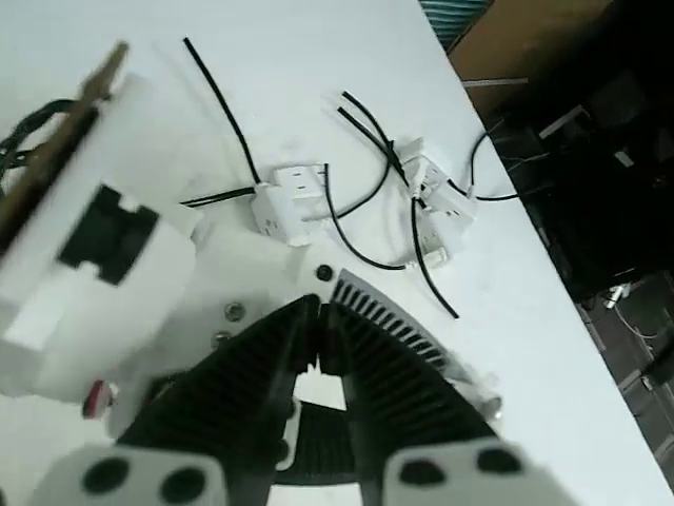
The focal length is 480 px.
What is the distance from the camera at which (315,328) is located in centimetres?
13.3

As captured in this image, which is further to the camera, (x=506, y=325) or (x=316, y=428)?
(x=506, y=325)

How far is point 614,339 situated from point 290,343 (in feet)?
6.051

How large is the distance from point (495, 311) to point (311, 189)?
214mm

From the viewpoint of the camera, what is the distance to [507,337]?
45.8 cm

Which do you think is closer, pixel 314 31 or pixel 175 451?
pixel 175 451

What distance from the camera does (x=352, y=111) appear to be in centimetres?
50.1

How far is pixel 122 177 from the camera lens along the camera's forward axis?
35.9 centimetres

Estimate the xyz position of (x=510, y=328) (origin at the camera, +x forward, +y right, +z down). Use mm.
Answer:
(464, 173, 80)

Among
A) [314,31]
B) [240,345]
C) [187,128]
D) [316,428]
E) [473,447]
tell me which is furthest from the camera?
[314,31]

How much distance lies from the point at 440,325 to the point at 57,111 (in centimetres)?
35.3

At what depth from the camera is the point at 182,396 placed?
0.094 m

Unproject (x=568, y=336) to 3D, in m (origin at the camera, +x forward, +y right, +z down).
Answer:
(0.495, 0.244, 0.093)

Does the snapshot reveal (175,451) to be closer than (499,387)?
Yes

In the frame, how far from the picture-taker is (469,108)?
59.5cm

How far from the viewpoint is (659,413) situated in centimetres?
159.1

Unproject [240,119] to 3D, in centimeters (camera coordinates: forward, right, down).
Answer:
(43.2, -8.2, -11.4)

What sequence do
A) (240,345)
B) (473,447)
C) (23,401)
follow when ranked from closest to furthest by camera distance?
(473,447) → (240,345) → (23,401)

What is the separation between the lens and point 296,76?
1.601ft

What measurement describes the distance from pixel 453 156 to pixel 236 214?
274 mm

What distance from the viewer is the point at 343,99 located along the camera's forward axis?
50.3 cm

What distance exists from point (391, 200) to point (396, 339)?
362mm

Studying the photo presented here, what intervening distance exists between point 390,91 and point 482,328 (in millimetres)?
280
